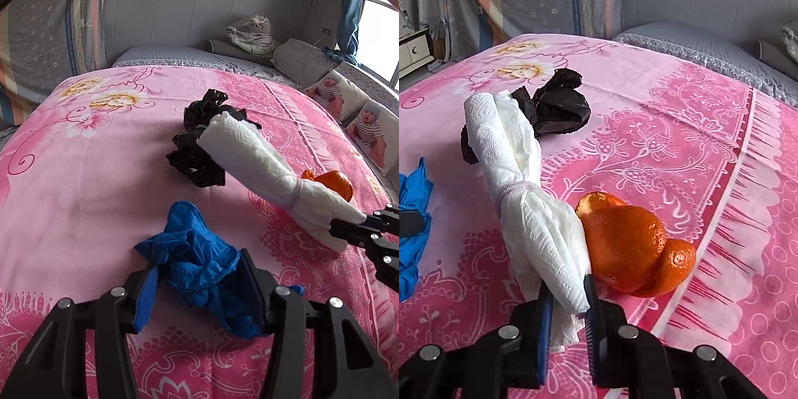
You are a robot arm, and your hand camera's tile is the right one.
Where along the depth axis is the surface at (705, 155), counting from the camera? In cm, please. 22.5 cm
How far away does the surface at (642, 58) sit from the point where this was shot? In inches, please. 15.2 in
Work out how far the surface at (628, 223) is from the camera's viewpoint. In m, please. 0.122 m
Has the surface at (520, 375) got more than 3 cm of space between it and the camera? Yes
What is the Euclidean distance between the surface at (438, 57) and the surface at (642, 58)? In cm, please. 278.8 cm
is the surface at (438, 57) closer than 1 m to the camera No
